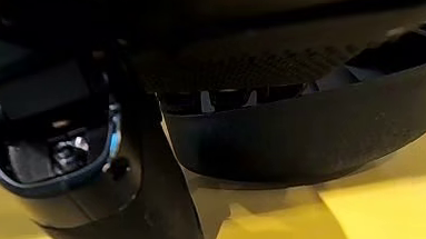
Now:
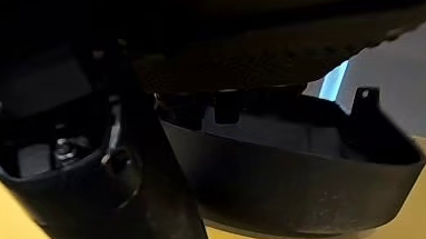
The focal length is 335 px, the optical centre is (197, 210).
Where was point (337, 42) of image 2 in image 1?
on the gripper
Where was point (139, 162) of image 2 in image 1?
on the gripper
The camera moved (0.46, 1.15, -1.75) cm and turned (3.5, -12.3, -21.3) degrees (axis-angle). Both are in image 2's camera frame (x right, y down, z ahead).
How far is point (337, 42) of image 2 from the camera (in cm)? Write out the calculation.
Match in image 1: it moves with the camera, so can't triangulate
Depth by eye ≈ 5.8 cm
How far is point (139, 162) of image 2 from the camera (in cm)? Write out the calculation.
Match in image 1: it moves with the camera, so can't triangulate
Depth by eye ≈ 6.1 cm
